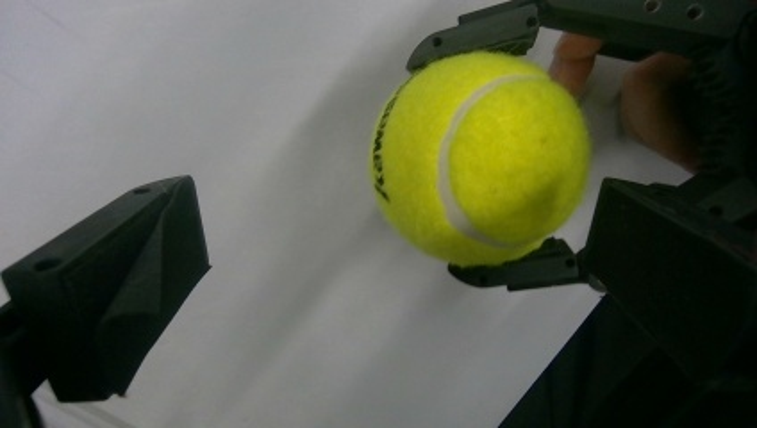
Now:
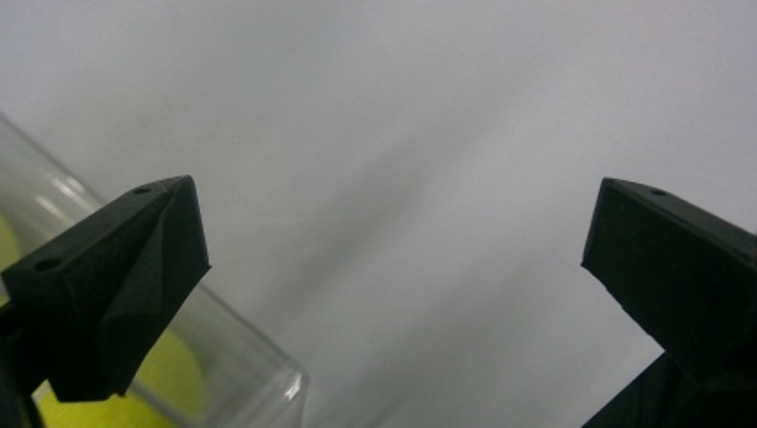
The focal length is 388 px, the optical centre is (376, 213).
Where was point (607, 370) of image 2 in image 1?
[481, 409]
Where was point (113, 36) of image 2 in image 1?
out of view
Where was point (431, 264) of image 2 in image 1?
[290, 340]
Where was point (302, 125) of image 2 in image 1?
hidden
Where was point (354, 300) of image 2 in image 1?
[223, 383]
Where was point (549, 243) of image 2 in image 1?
[401, 303]
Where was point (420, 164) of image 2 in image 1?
[262, 251]
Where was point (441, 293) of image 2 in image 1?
[306, 364]
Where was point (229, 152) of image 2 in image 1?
hidden
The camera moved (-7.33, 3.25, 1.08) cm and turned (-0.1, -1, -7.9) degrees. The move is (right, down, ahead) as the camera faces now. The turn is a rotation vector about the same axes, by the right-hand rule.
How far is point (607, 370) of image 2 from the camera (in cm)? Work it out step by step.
Same point in image 1: (481, 409)
Lens distortion: small
Corrected for the turn = (481, 409) rotated by (0.1, 1, 7.9) degrees = (460, 422)
Disparity in x = 460 - 607 = -147 px
Pixels from centre = 460 - 376 = 84 px
Depth = (focal length * move right - pixels from centre * move ahead) / disparity = (388 * (-7.33) - 84 * 1.08) / (-147) = (-2844.04 - 90.72) / (-147) = -2934.76 / (-147) = 20.0 cm
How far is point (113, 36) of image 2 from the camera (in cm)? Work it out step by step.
Same point in image 1: out of view, so can't triangulate
Depth ≈ 15.9 cm
